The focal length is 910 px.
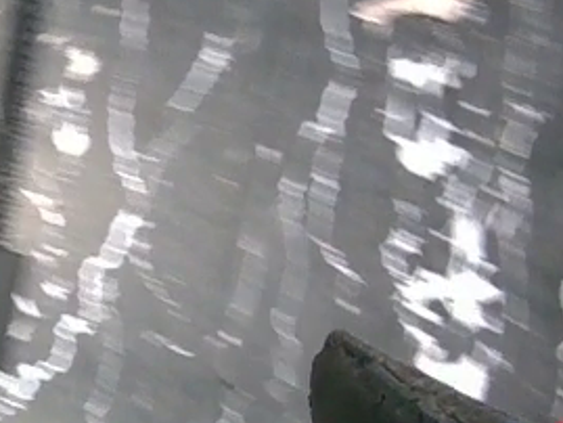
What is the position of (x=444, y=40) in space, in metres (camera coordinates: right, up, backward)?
(0.055, 0.060, -0.343)

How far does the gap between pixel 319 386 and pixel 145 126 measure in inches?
5.27

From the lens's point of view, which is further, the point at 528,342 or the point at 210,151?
the point at 528,342

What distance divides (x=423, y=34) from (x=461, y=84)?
24 mm

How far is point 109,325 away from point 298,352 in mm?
70

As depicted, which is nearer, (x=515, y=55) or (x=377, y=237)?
(x=377, y=237)

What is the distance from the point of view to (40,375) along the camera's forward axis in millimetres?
245

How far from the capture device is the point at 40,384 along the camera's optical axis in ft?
0.804

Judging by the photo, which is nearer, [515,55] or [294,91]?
[294,91]

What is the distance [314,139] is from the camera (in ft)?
1.005

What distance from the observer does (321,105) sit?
308mm

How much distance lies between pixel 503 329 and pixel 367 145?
0.093 meters

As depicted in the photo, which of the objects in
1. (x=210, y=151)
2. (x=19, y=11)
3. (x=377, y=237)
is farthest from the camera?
(x=377, y=237)

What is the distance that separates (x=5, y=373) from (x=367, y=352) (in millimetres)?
135

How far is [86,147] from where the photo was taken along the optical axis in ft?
0.836

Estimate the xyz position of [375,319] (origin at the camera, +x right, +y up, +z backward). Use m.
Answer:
(0.030, -0.037, -0.322)

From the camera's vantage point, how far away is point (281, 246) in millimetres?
297

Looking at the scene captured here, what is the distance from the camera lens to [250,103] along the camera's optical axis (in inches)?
11.44

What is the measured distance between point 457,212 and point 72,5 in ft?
0.533

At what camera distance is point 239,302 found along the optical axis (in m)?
0.288

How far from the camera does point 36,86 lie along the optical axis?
0.245m

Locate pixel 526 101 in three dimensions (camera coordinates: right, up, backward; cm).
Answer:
(8.7, 4.0, -36.9)

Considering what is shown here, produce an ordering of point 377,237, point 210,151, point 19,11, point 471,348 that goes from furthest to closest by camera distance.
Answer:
point 471,348 → point 377,237 → point 210,151 → point 19,11
